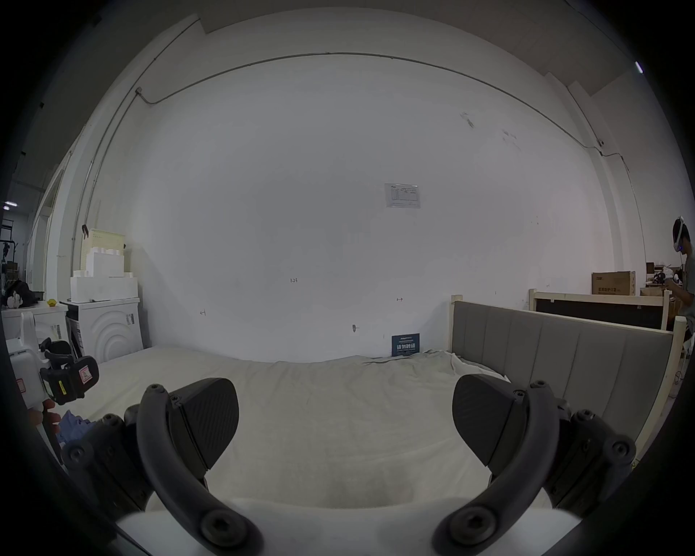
Estimate depth: pixel (232, 301). Report lengths in mm. Roughly 1124 mm
Tell me how far into the scene pixel (488, 127) sits, measured from the camera. Report lengths in mm. Roughly 1224 mm
Give me the depth of pixel (204, 128). Report lengths in mm. Roughly 1121 mm
